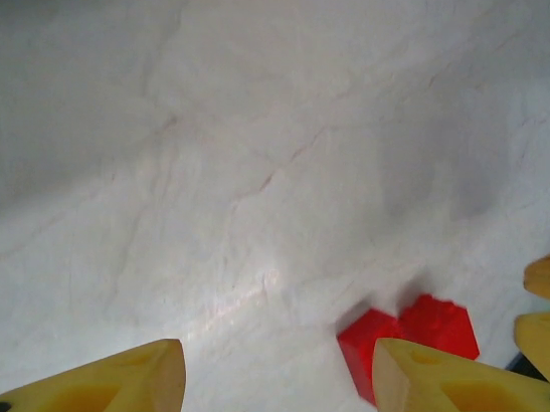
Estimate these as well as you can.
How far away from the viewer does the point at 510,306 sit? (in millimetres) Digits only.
324
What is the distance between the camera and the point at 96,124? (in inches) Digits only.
6.2
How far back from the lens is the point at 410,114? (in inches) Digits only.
9.8
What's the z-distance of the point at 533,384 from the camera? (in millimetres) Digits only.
66
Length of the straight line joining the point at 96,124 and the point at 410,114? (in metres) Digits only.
0.183
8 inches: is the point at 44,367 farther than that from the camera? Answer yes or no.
No.
